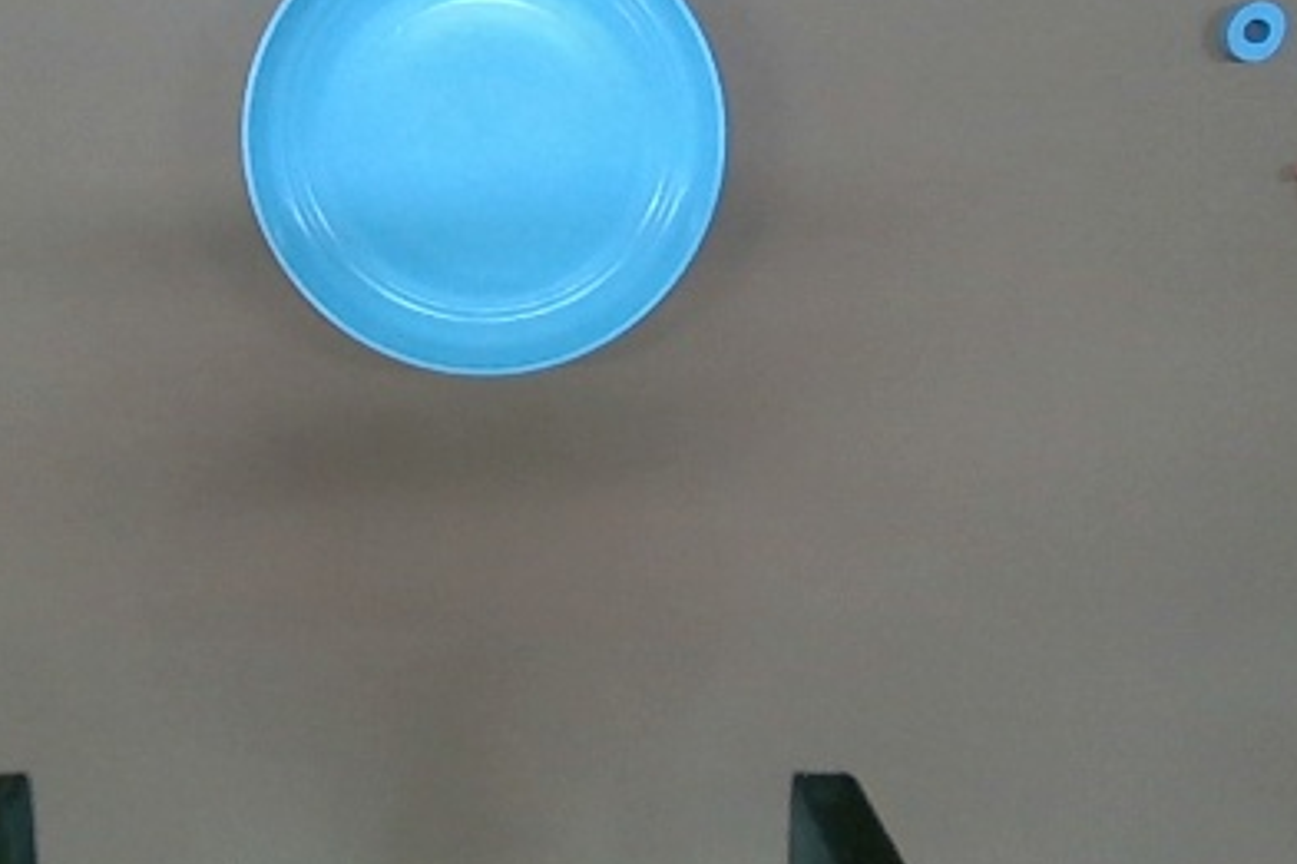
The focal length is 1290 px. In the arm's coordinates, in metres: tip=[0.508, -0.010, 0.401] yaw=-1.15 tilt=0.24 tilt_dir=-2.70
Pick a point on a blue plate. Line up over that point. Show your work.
Blue plate: at (488, 134)
Spot straight below the gripper: (464, 158)
Offset right in the image ≈ 0.010 m
Offset up in the image ≈ 0.010 m
Image right, in the arm's axes = (cos(yaw), sin(yaw)) = (cos(-1.15), sin(-1.15)) = (0.408, -0.913)
Image up, in the arm's axes = (-sin(yaw), cos(yaw)) = (0.913, 0.408)
Move = offset right * image right + offset up * image up = 0.010 * (0.408, -0.913) + 0.010 * (0.913, 0.408) = (0.013, -0.005) m
Target = tip + move = (0.508, -0.010) + (0.013, -0.005) = (0.521, -0.015) m
Distance to move = sqrt(0.013^2 + (-0.005)^2) = 0.014 m
Lined up before moving (within 0.02 m)? 0.014 < 0.02, so yes
